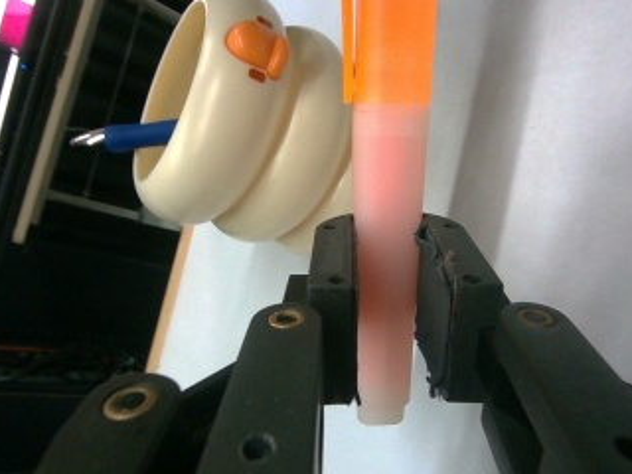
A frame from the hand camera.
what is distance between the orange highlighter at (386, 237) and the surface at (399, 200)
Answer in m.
0.009 meters
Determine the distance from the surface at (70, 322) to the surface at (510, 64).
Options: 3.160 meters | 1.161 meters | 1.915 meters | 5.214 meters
1.915 meters
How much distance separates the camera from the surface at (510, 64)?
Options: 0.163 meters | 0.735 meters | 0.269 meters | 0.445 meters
0.163 meters
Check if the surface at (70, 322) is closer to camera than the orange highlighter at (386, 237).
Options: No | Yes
No
